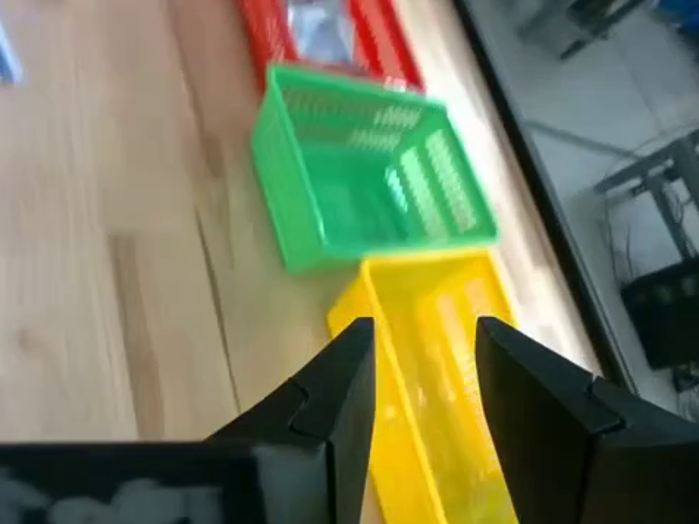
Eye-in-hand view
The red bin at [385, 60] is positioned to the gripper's left.
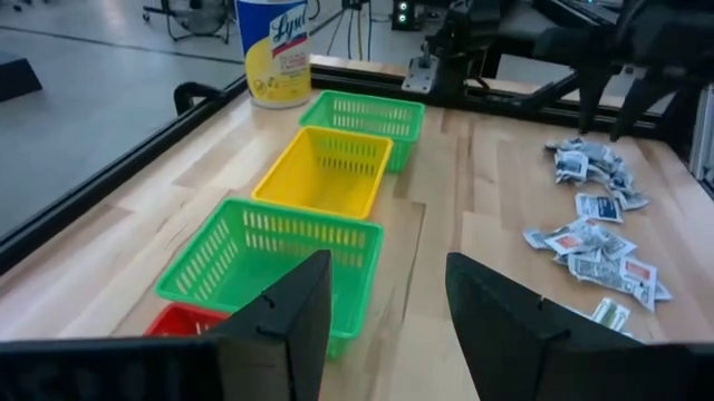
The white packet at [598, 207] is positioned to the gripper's right.
